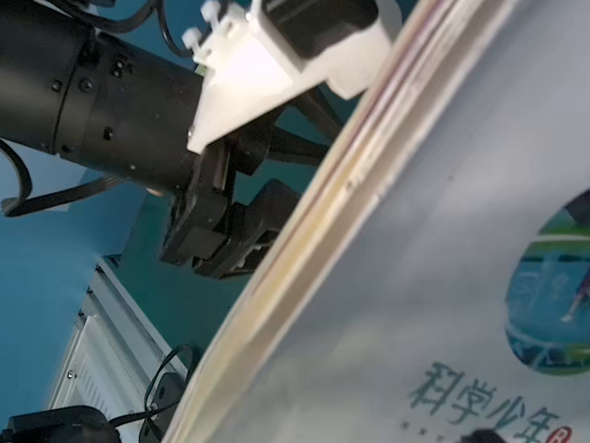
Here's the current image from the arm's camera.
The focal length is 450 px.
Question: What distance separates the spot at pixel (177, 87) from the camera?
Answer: 7.3 inches.

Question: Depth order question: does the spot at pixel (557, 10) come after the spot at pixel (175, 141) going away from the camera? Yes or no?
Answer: No.

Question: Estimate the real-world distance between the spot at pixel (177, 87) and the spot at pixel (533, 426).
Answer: 6.8 inches.

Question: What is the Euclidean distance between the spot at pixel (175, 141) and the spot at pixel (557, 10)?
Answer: 5.6 inches.

